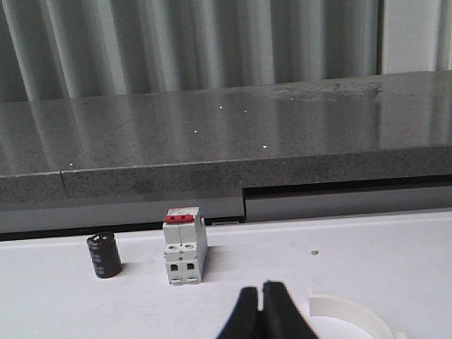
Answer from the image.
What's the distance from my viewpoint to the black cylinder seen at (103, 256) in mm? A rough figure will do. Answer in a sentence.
The black cylinder seen at (103, 256) appears at a camera distance of 487 mm.

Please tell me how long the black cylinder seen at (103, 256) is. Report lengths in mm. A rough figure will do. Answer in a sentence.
End to end, the black cylinder seen at (103, 256) spans about 54 mm.

